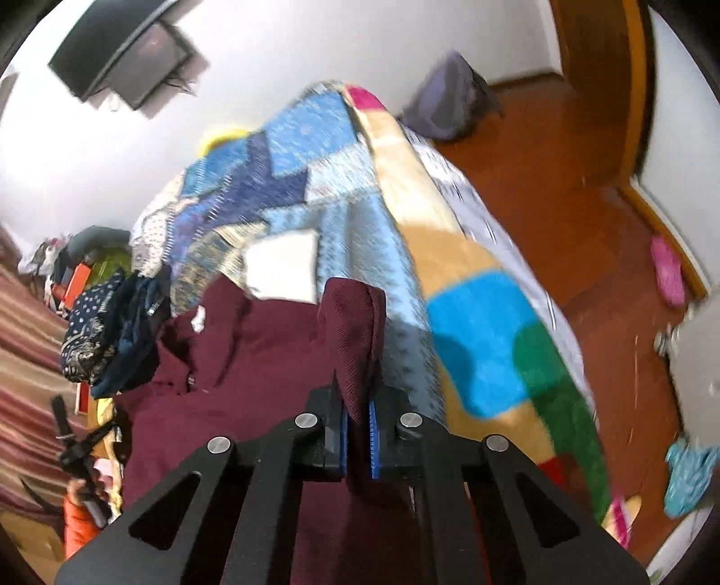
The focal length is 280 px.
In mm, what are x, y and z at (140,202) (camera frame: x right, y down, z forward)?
(-1257, -570, 1234)

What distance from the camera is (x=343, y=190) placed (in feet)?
1.45

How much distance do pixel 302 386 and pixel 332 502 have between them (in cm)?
7.9

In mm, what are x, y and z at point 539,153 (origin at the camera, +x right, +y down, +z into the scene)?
(795, -612, 854)

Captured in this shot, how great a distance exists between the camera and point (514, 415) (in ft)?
0.47

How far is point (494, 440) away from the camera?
0.06 m

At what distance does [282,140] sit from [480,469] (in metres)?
0.66

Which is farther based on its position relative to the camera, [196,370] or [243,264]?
[243,264]

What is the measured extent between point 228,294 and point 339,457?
0.720ft

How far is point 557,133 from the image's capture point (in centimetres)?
84.5

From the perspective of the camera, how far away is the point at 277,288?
0.825 ft

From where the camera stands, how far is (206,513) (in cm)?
4.0

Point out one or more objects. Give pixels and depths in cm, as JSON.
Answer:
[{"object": "shirt", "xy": [252, 360], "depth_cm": 22.7}, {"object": "patchwork bedspread", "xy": [342, 189], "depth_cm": 44.1}]

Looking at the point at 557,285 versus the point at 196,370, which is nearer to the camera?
the point at 196,370

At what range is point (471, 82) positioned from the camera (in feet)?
2.84

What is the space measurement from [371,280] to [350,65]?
52.55 inches

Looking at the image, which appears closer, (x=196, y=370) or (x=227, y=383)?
(x=227, y=383)

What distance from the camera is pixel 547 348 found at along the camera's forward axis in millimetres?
171
